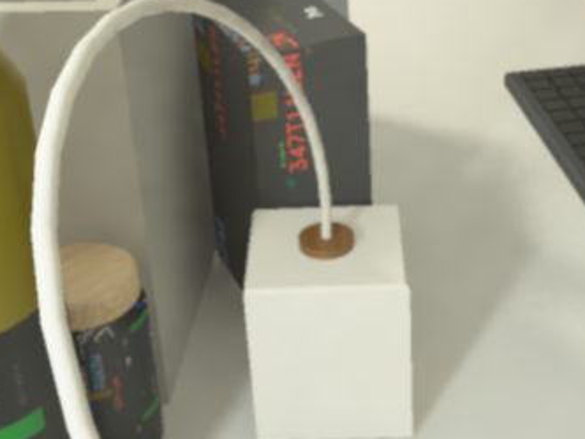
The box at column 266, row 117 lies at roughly 61 centimeters from the camera.
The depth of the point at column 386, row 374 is 58 centimeters.
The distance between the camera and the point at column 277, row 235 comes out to 60 centimeters.
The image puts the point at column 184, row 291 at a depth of 67 centimeters.
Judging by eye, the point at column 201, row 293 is 72 centimeters from the camera.
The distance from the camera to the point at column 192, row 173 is 69 centimeters.
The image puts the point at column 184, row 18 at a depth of 66 centimeters.
